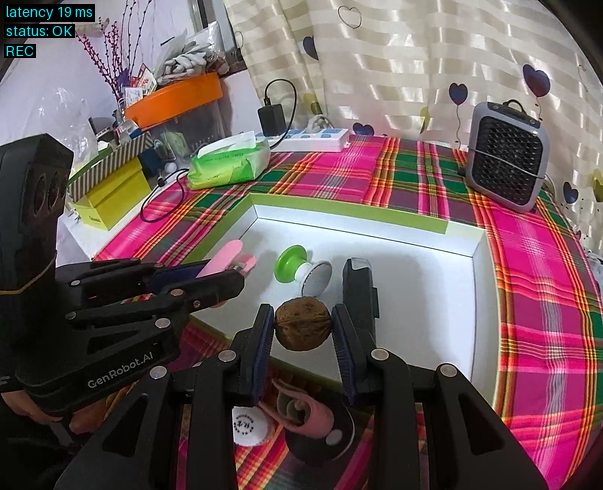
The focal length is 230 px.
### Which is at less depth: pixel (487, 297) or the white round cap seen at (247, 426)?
the white round cap seen at (247, 426)

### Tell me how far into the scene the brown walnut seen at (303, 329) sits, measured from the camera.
0.109 meters

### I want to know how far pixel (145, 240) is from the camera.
0.297 meters

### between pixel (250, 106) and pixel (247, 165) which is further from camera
pixel (250, 106)

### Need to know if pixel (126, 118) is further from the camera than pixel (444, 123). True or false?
true

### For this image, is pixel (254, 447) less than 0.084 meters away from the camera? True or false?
false

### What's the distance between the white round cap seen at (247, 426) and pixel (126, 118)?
0.761 meters

